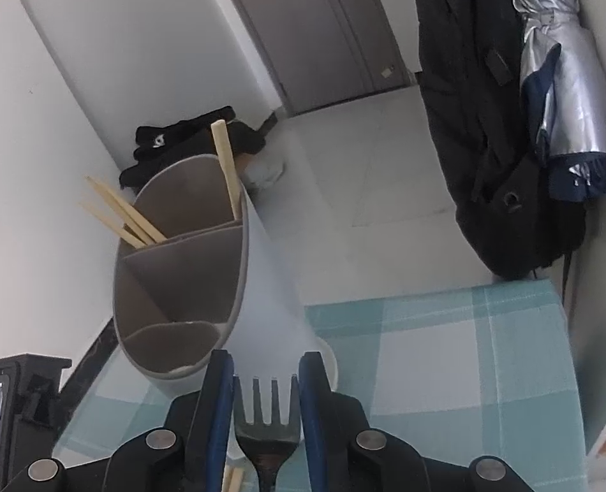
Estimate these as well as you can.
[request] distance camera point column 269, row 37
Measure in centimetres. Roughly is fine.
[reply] 226
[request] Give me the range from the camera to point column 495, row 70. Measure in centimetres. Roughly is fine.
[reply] 31
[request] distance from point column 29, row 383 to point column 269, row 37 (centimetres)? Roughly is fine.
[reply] 254
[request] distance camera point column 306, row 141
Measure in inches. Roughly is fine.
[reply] 81
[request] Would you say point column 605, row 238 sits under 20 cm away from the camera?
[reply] No.
